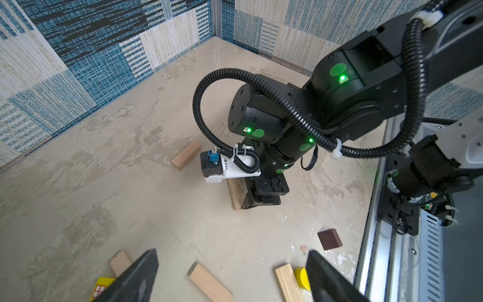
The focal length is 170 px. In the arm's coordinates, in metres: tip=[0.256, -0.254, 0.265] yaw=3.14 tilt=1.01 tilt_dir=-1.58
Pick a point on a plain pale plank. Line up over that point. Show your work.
Plain pale plank: pixel (208, 284)
Where the gripper would land: (229, 251)
Offset right in the image: about -0.033 m
Offset up in the image: about -0.045 m
Image right, in the arm's axes = (cos(yaw), sin(yaw)) = (cos(3.14), sin(3.14)) = (-1.000, 0.002)
Image up, in the arm's axes = (-sin(yaw), cos(yaw)) = (-0.002, -1.000)
Move = offset right * image right + offset up * image up = -0.033 * (-1.000, 0.002) + (-0.045) * (-0.002, -1.000) = (0.033, 0.045) m
Goal = tip + move = (0.256, -0.254) + (0.033, 0.045) = (0.289, -0.209) m
Distance to move = sqrt(0.033^2 + 0.045^2) = 0.056 m
Already lined up (within 0.02 m)? 0.056 >= 0.02, so no
